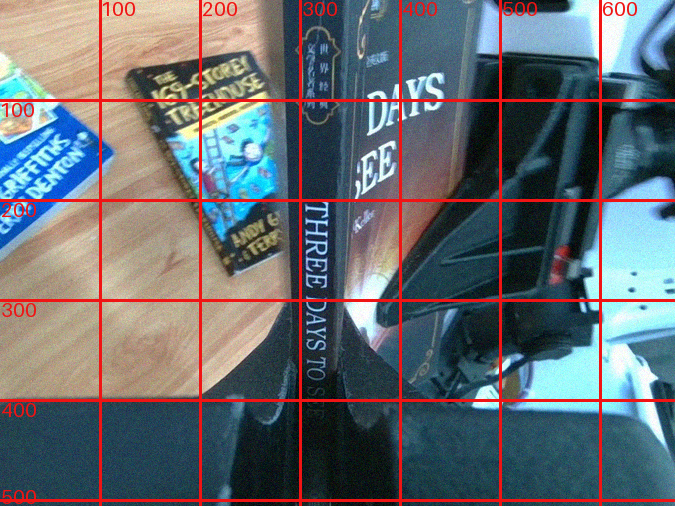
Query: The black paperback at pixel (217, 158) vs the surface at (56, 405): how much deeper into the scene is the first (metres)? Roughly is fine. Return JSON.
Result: {"value_m": 0.37}
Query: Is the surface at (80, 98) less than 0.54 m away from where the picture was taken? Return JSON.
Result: {"value": true}
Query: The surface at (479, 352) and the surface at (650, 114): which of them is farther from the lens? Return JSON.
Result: {"value": "surface at (479, 352)"}
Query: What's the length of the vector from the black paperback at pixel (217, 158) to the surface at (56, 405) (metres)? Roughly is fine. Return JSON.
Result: {"value_m": 0.39}
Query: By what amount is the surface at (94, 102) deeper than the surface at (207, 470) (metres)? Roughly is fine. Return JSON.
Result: {"value_m": 0.34}
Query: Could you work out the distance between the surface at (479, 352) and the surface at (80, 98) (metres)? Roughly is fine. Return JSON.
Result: {"value_m": 0.48}
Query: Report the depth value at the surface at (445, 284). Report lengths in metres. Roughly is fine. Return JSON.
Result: {"value_m": 0.20}
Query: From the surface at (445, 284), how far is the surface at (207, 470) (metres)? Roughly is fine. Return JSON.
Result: {"value_m": 0.18}
